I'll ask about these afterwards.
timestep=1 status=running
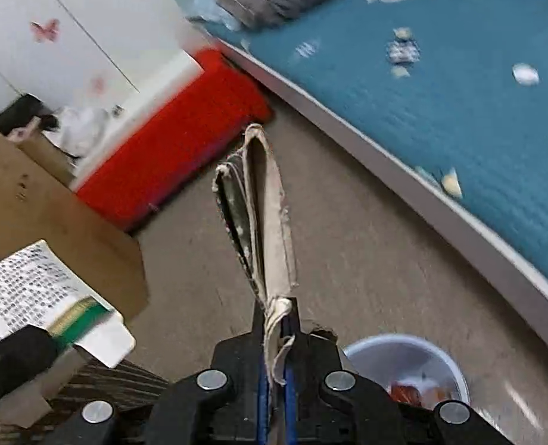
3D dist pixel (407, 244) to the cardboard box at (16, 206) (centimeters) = 109
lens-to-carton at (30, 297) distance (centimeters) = 12
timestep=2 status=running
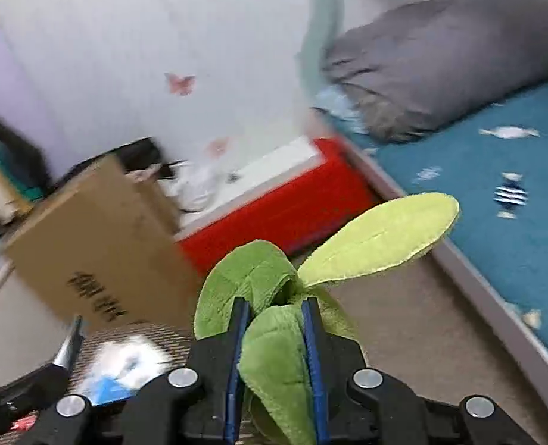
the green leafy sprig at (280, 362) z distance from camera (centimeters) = 9
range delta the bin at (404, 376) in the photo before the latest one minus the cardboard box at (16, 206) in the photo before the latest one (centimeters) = -24
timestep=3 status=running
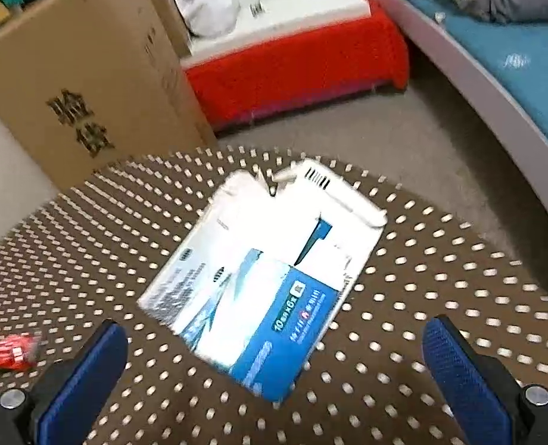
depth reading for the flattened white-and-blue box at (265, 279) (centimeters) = 17
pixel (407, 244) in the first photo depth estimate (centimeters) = 88
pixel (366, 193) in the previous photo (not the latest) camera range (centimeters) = 151
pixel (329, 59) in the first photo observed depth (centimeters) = 72
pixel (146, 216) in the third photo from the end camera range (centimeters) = 156
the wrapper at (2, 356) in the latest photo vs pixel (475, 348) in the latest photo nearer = pixel (475, 348) in the latest photo
